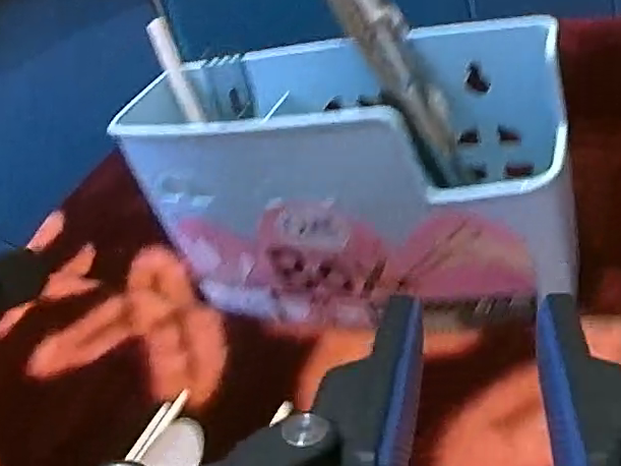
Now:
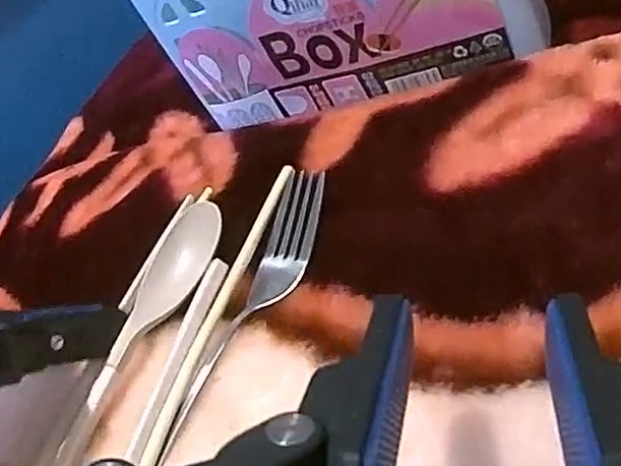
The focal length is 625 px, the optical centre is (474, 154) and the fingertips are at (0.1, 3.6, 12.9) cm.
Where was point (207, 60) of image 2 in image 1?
[207, 245]
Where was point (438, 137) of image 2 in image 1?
[450, 413]
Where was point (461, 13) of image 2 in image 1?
[494, 274]
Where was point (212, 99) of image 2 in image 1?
[206, 276]
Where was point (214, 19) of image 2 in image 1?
[221, 213]
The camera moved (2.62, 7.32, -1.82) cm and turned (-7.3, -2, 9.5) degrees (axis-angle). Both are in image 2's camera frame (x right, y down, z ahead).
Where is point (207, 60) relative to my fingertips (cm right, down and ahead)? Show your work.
Match in image 1: (207, 245)
Lens distortion: too large to triangulate
Depth by eye ≈ 28.8 cm
Right of the camera ≈ -13.2 cm
Down from the camera ≈ -4.7 cm
Offset = (right, down, depth) - fingertips = (-13.2, -4.7, 28.8) - (0.1, 3.6, 12.9) = (-13.3, -8.3, 15.9) cm
Is that point where the fingertips would close? no
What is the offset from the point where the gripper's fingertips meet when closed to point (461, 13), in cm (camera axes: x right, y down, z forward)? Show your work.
Match in image 1: (494, 274)
Lens distortion: small
Without the rotation = (494, 274) rotated by (7.3, 2, -9.5) degrees = (528, 187)
Shift in y = 187 - 13 = 174 px
Pixels from centre = 187 - 154 = 33 px
Depth = (focal length · move down - pixels from centre · move ahead) / shift = (625 · 7.32 - 33 · (-1.82)) / 174 = (4575 - (-60.06)) / 174 = 4635.06 / 174 = 26.6 cm
Right of the camera = (x - centre x) · depth / focal length = (461 - 474) · 26.6 / 625 = -0.6 cm
Down from the camera = (y - centre y) · depth / focal length = (13 - 154) · 26.6 / 625 = -6.0 cm
Offset = (right, down, depth) - fingertips = (-0.6, -6.0, 26.6) - (0.1, 3.6, 12.9) = (-0.7, -9.6, 13.7) cm
Is that point where the fingertips would close? no
